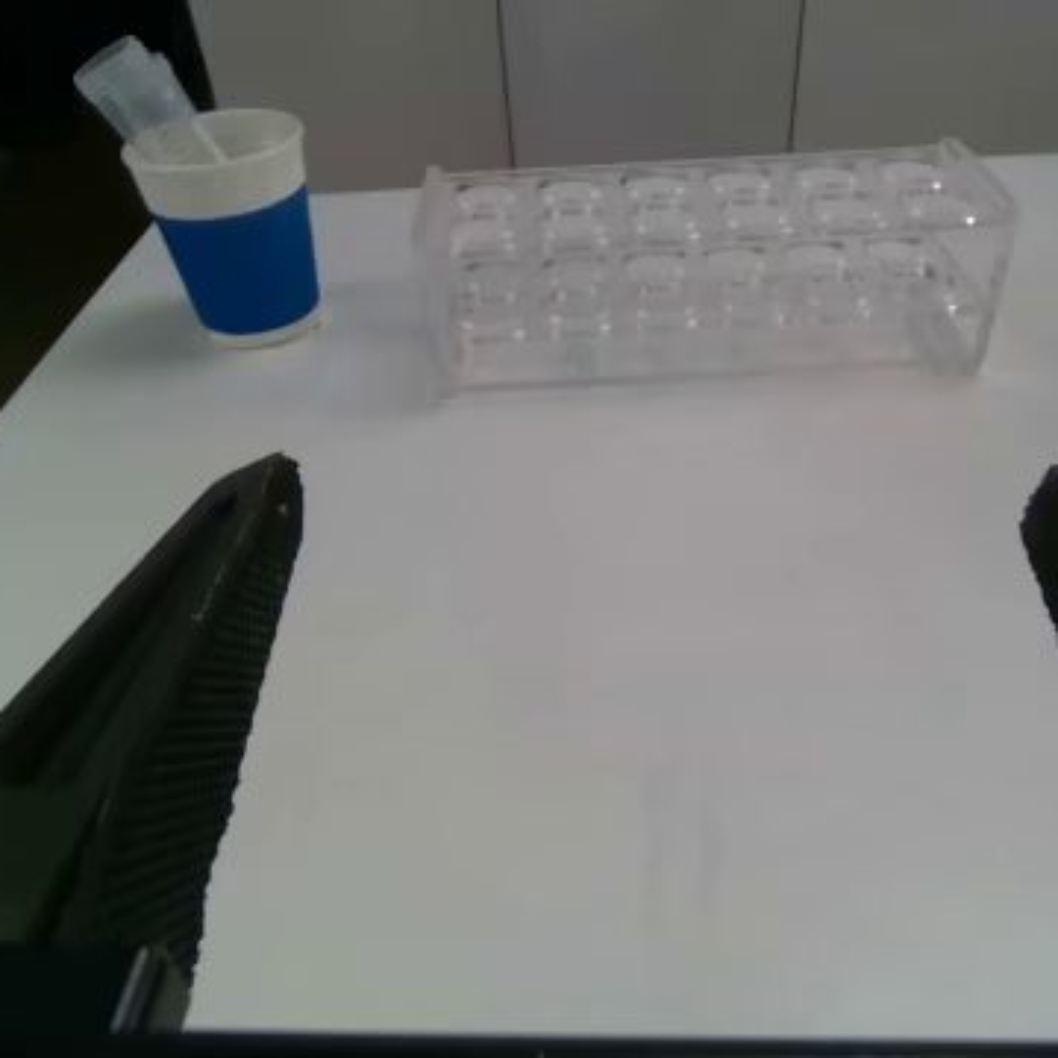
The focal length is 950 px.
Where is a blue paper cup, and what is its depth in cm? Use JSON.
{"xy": [227, 207], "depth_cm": 40.8}
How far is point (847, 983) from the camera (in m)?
0.219
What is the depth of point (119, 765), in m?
0.074
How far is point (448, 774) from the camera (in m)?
0.268
